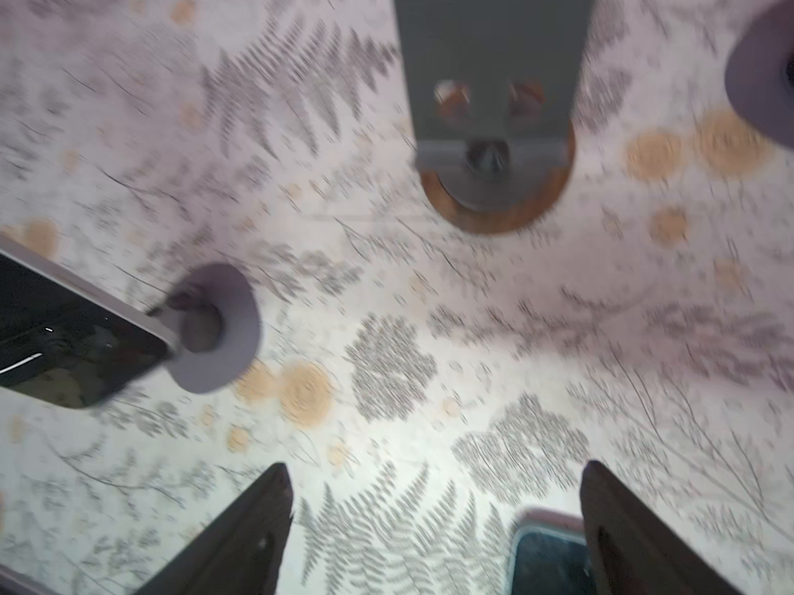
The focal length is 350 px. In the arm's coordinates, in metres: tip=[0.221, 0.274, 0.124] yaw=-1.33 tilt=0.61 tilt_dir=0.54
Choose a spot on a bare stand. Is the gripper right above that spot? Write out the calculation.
Bare stand: at (494, 120)
Going straight down, the gripper lands at: (471, 399)
Offset right in the image ≈ 0.018 m
Offset up in the image ≈ 0.121 m
Image right, in the arm's axes = (cos(yaw), sin(yaw)) = (cos(-1.33), sin(-1.33)) = (0.238, -0.971)
Image up, in the arm's axes = (-sin(yaw), cos(yaw)) = (0.971, 0.238)
Move = offset right × image right + offset up × image up = 0.018 × (0.238, -0.971) + 0.121 × (0.971, 0.238) = (0.122, 0.011) m
New position = tip + move = (0.221, 0.274) + (0.122, 0.011) = (0.343, 0.285) m
Length of the move = √(0.122² + 0.011²) = 0.122 m
Lined up (within 0.02 m)? 0.122 ≥ 0.02, so no
